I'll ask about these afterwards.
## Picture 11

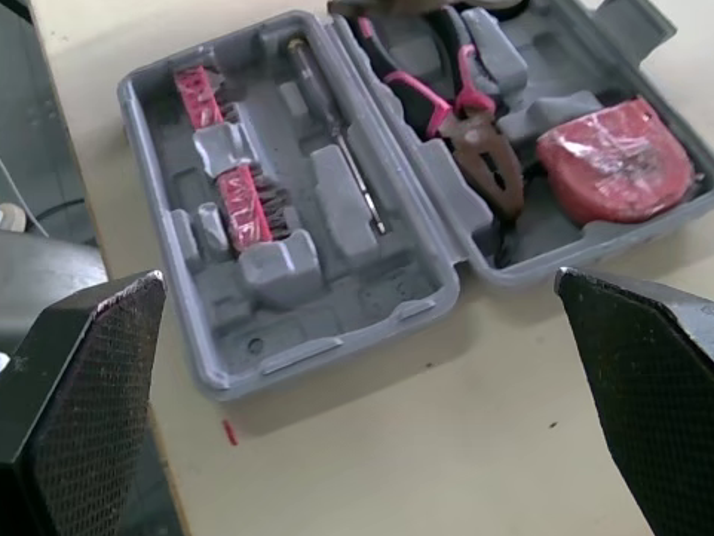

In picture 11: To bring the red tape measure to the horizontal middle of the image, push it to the left.
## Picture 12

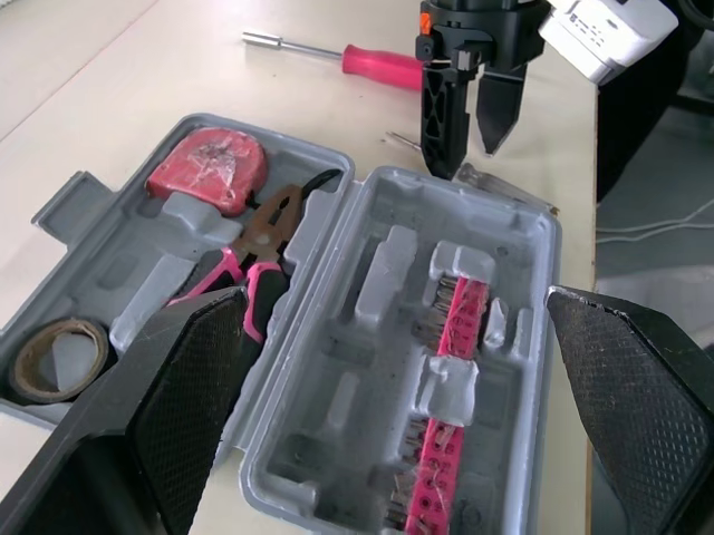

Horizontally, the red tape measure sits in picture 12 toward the left.
